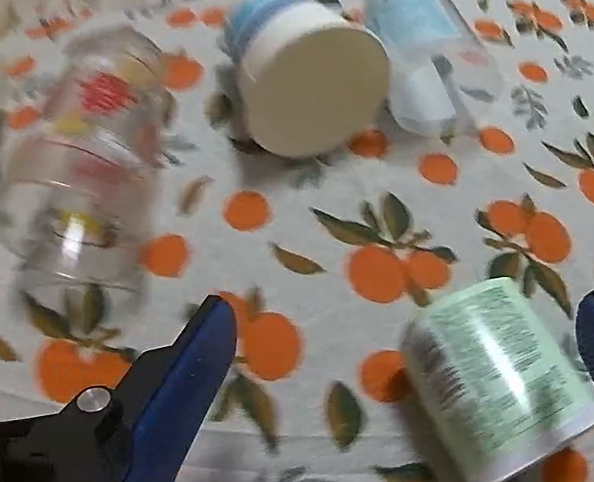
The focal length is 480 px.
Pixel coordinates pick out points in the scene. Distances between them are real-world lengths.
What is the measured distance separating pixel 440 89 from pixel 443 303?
15.7 centimetres

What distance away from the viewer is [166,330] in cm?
18.9

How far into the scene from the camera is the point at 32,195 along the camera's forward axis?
220 mm

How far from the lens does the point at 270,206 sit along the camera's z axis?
0.724 feet

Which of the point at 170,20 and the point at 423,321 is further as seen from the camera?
the point at 170,20

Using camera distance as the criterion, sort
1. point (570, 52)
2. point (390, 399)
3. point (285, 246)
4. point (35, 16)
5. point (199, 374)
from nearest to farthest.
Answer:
1. point (199, 374)
2. point (390, 399)
3. point (285, 246)
4. point (570, 52)
5. point (35, 16)

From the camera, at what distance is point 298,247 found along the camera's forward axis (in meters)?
0.209

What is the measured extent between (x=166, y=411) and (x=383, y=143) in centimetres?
18.9

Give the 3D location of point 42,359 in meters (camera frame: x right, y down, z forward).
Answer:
(-0.109, 0.052, 0.180)

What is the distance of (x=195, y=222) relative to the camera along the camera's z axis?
21.5cm

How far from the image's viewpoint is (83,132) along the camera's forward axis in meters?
0.164

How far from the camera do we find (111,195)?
16.3 centimetres

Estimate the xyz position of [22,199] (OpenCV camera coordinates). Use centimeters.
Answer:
(-14.3, -1.5, 22.0)

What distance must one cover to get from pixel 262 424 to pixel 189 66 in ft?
0.663

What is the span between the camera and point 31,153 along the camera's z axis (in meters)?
0.157

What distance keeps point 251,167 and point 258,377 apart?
0.332 ft

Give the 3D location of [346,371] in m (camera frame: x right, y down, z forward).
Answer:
(0.017, 0.050, 0.181)

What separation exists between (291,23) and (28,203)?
0.156 meters

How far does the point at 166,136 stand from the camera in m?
0.242

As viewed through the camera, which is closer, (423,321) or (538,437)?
(538,437)

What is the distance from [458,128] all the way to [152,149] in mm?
159

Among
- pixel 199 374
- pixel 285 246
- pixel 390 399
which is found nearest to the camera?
pixel 199 374

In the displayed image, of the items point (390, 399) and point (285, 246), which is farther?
point (285, 246)
